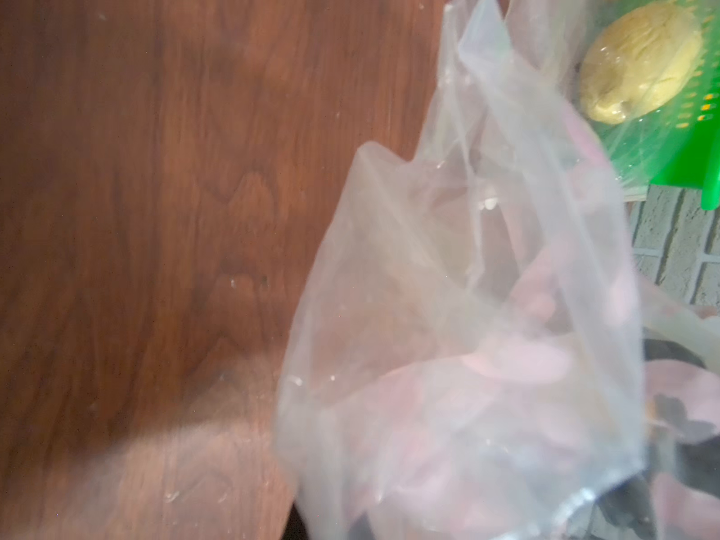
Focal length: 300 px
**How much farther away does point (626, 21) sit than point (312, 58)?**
approx. 14cm

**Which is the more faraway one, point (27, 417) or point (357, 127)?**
point (357, 127)

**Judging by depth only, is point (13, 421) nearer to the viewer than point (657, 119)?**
yes

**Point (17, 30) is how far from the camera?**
approx. 6cm

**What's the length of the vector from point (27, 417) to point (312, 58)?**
approx. 13cm

